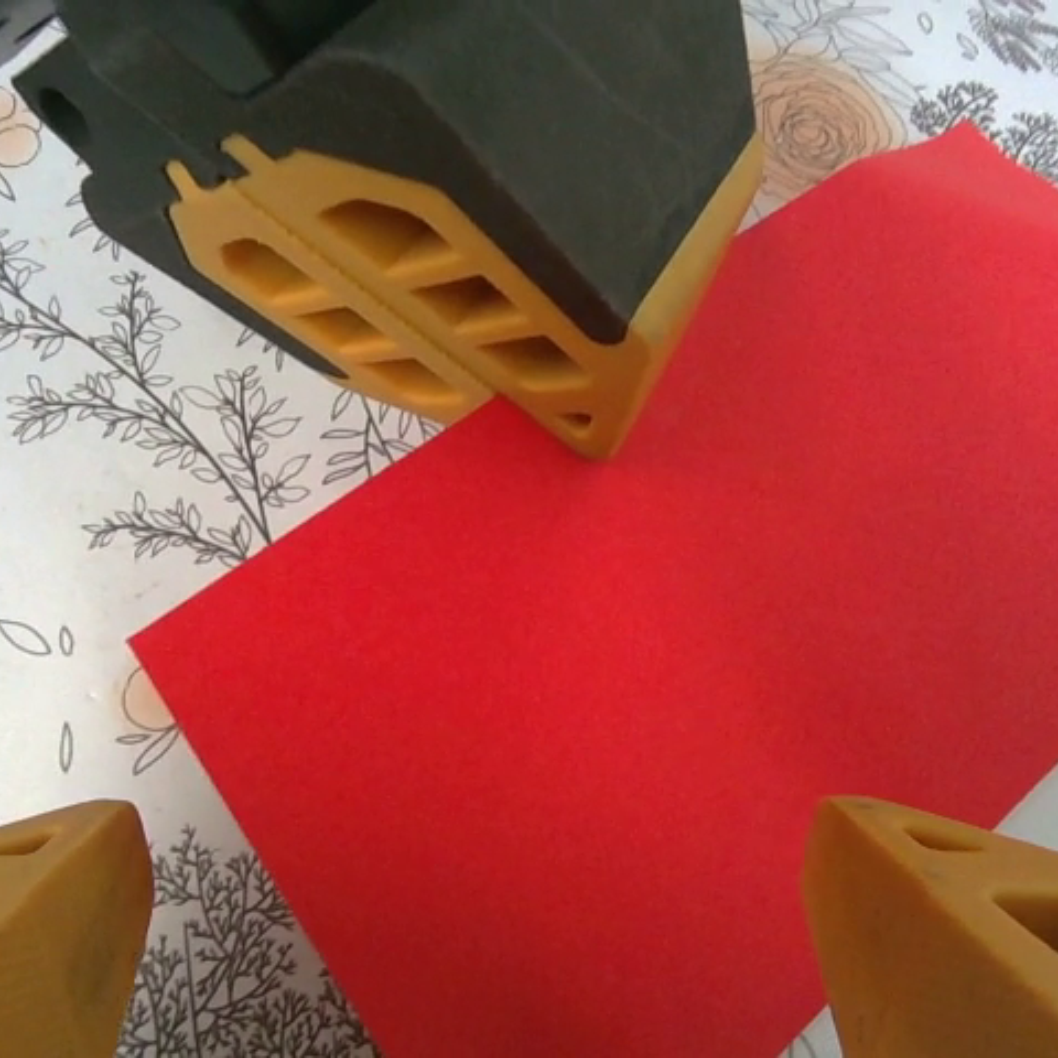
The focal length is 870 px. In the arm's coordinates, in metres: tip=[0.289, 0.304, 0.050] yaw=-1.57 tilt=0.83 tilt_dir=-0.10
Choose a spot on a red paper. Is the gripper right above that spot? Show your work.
Red paper: pixel (525, 715)
Going straight down, the gripper lands at: (460, 846)
Error right in the image ≈ 0.009 m
Error up in the image ≈ 0.017 m
Image right, in the arm's axes = (cos(yaw), sin(yaw)) = (cos(-1.57), sin(-1.57)) = (0.001, -1.000)
Image up, in the arm's axes = (-sin(yaw), cos(yaw)) = (1.000, 0.001)
Move = error right * image right + error up * image up = 0.009 * (0.001, -1.000) + 0.017 * (1.000, 0.001) = (0.017, -0.009) m
New position = tip + move = (0.289, 0.304) + (0.017, -0.009) = (0.306, 0.295) m
Length of the move = sqrt(0.017^2 + (-0.009)^2) = 0.019 m
Lined up (within 0.02 m)? 0.019 < 0.02, so yes
